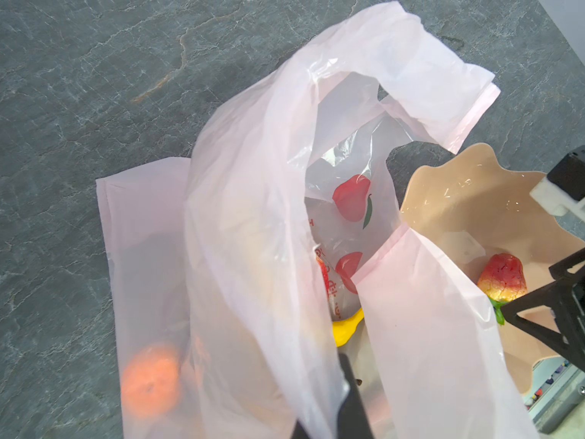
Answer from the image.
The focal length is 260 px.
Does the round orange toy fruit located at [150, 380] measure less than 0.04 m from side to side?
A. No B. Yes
A
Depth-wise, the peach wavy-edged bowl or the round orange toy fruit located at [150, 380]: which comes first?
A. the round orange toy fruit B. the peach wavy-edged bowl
A
